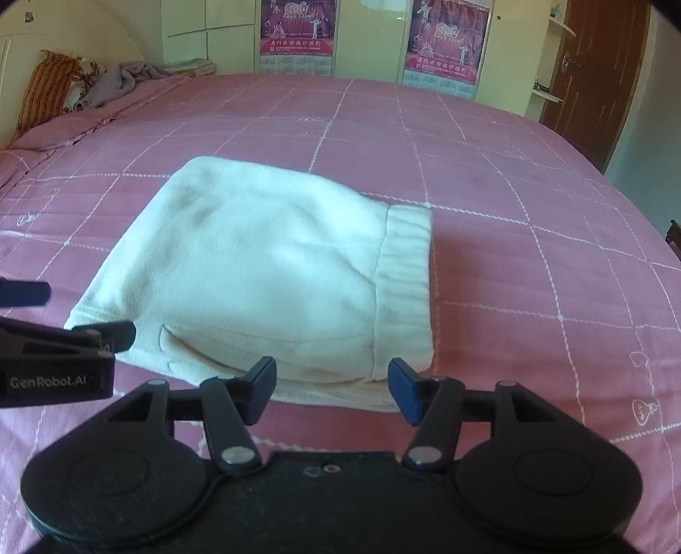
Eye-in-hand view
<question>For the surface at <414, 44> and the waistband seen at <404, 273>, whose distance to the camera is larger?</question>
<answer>Probably the surface at <414, 44>.</answer>
